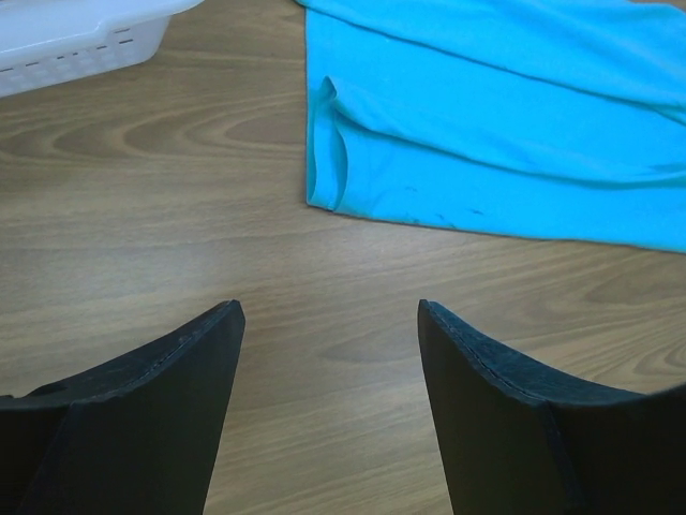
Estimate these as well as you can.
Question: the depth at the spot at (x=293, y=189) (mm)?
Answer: Approximately 266 millimetres.

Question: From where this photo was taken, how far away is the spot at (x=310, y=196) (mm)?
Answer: Somewhere near 264 millimetres.

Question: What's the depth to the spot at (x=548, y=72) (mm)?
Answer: Looks like 326 millimetres.

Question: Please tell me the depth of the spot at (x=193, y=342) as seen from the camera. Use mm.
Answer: I'd say 103 millimetres.

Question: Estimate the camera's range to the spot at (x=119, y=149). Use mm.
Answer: Roughly 238 millimetres from the viewpoint.

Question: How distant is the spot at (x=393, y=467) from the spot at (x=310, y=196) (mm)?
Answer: Somewhere around 183 millimetres.

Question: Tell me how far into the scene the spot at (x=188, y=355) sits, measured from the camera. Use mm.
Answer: 98 millimetres or so.

